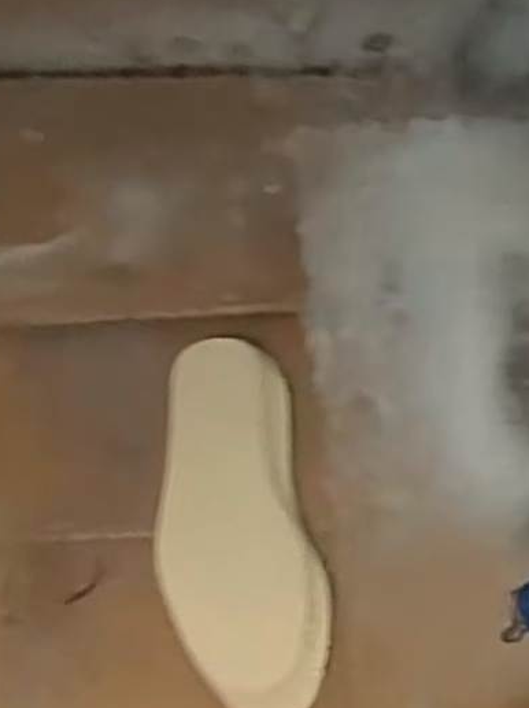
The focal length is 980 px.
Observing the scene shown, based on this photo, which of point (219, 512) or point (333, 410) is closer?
point (219, 512)

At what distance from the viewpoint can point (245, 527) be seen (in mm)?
636

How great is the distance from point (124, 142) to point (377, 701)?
57.9cm

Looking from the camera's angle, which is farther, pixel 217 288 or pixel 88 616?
pixel 217 288

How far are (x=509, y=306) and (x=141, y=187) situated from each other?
0.356 metres

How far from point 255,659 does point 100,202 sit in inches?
18.16

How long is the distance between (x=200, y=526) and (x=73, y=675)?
126mm

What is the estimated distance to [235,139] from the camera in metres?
0.935

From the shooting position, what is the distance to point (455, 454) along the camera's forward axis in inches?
27.78

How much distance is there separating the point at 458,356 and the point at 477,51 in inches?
16.24

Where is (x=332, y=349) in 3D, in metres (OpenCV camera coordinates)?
(0.051, -0.003, 0.748)

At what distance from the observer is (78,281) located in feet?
2.638

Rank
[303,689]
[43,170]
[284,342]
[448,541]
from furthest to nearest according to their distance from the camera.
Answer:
[43,170], [284,342], [448,541], [303,689]

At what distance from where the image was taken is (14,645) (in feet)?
2.047

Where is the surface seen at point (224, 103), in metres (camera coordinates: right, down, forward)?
(-0.039, -0.239, 0.968)

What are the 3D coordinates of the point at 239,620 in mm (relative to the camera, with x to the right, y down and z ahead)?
(-16, 166, 601)

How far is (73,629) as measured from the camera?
2.084 feet

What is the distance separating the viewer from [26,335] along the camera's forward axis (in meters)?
0.777

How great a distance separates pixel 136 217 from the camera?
2.844 feet

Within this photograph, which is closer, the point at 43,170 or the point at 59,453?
the point at 59,453

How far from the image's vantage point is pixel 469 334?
2.493 ft

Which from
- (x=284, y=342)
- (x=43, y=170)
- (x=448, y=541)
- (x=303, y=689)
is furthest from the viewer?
(x=43, y=170)

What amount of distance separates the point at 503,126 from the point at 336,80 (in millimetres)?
192
